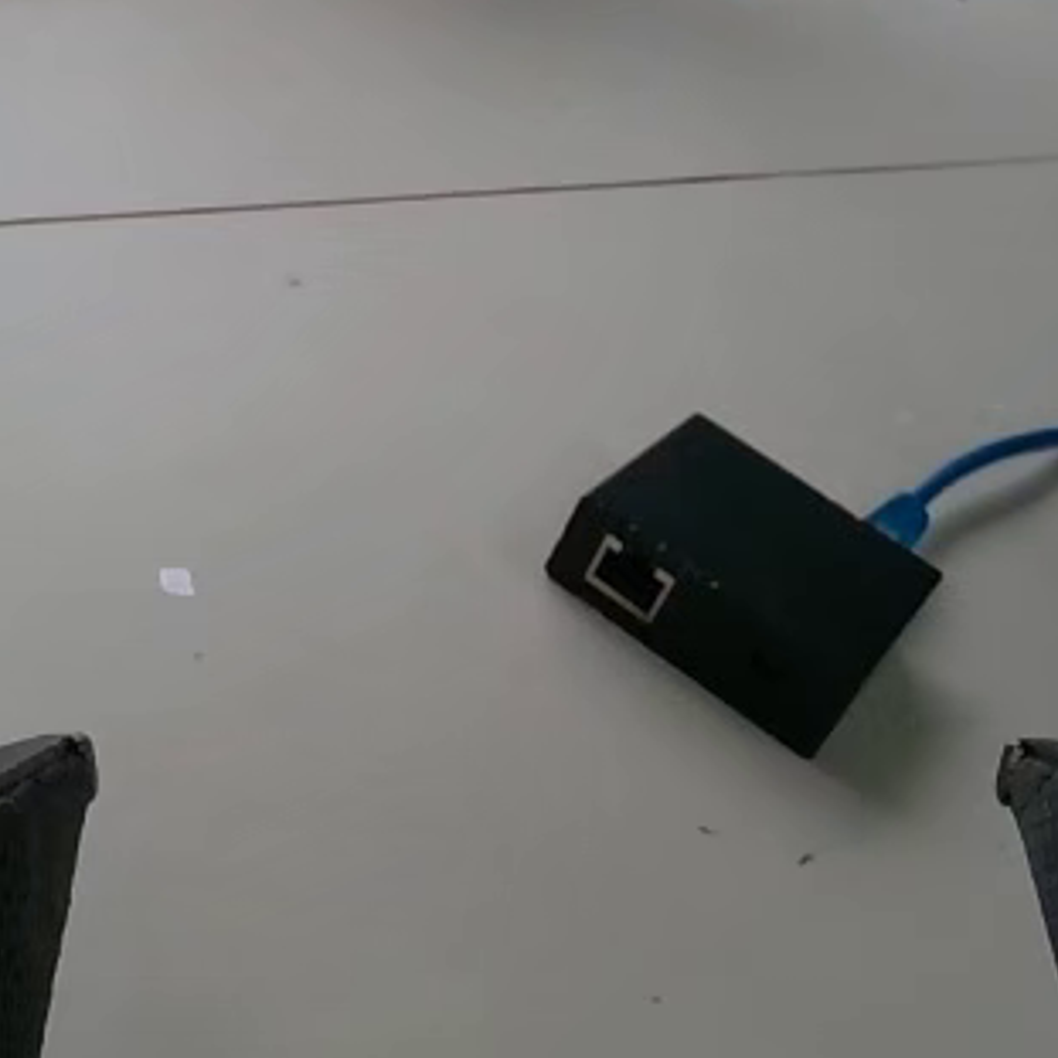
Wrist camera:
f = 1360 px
Determine whether the small black box near column 753, row 583 is wider than 3 cm.

yes

